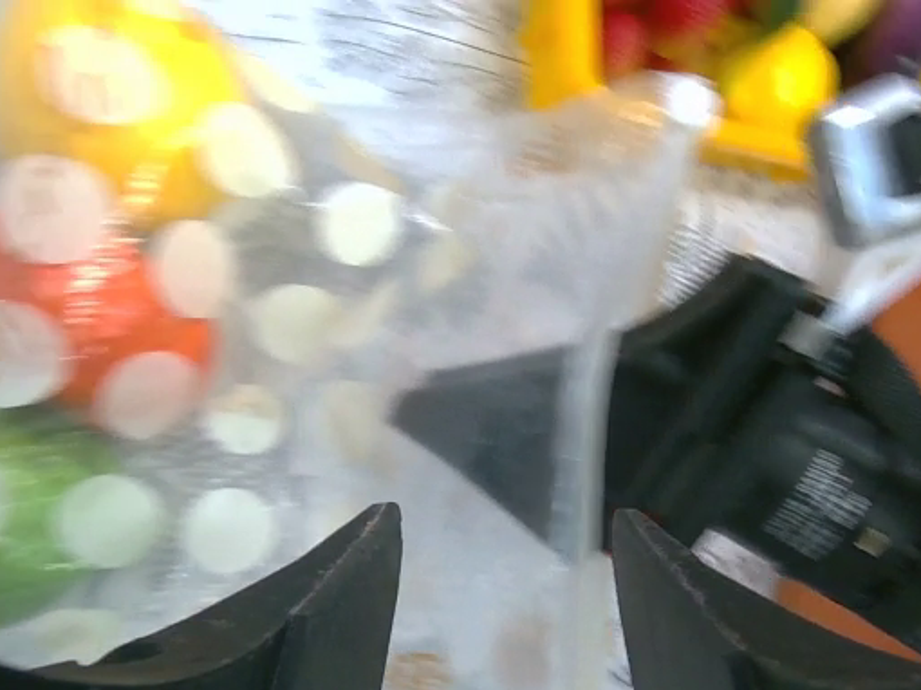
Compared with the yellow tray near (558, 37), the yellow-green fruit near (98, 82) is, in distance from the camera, closer.
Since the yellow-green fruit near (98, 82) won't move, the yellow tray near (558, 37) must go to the left in the image to meet it.
